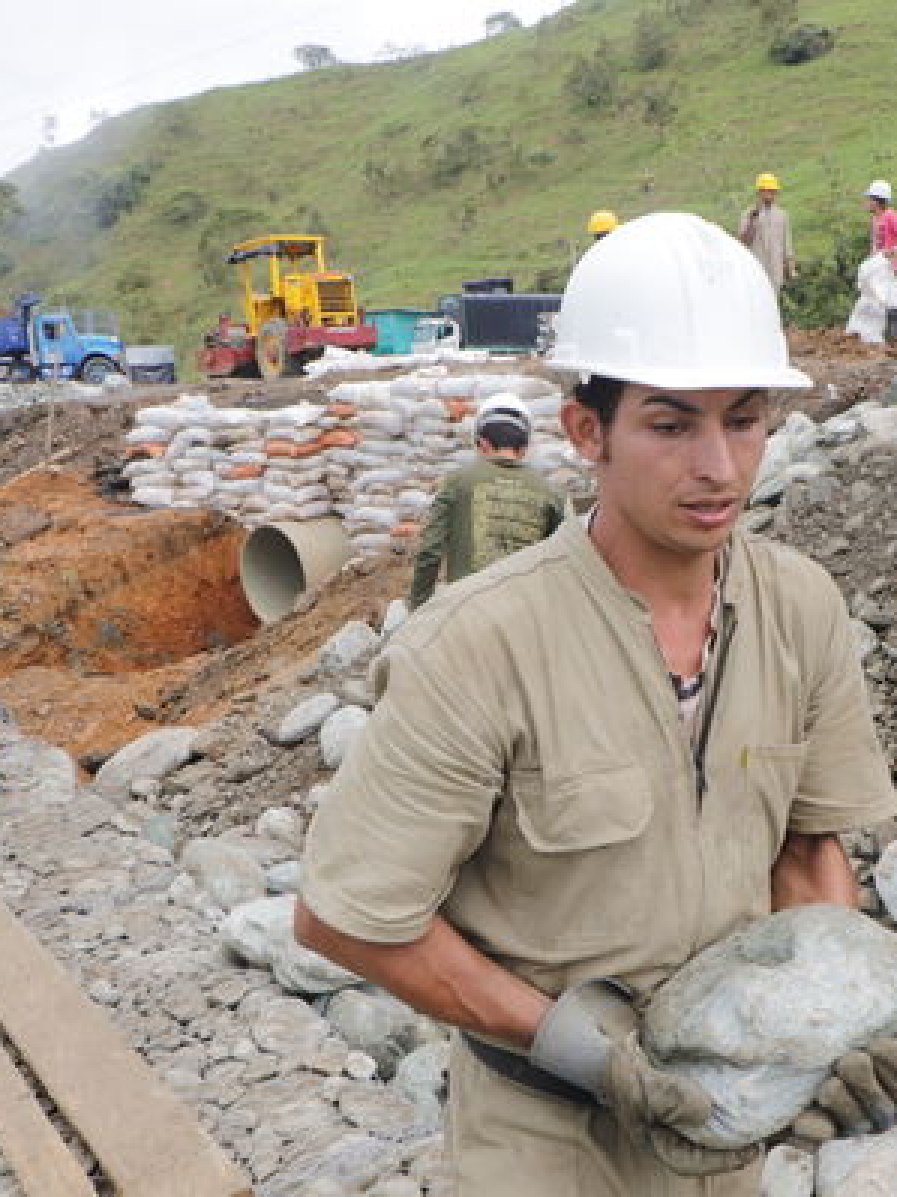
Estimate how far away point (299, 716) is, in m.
6.535
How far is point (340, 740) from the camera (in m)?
6.148
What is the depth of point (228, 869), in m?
4.926
